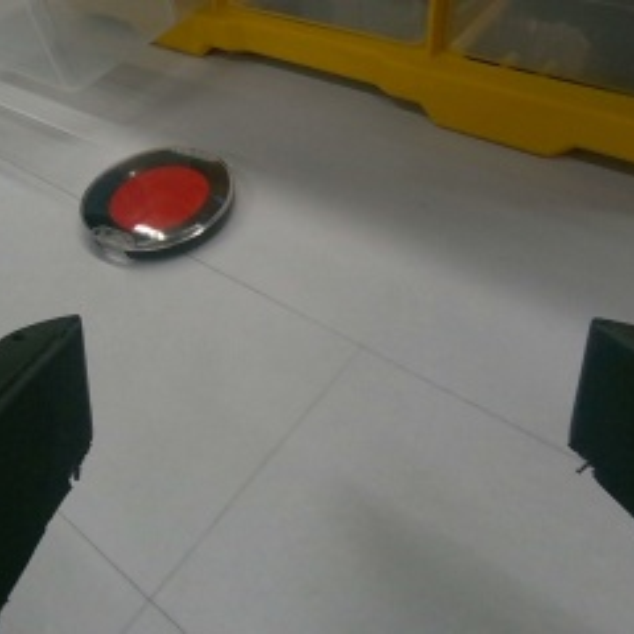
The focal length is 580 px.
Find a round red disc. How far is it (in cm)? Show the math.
Pixel: (159, 199)
Endpoints: (112, 198), (207, 198)
Apparent span = 207 - 112 = 95 px
Actual span: about 4.0 cm
Distance = focal length * actual span / apparent span = 580 * 4.0 / 95 = 24.4 cm
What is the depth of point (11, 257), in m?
0.23
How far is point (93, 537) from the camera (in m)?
0.15
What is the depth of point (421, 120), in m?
0.25
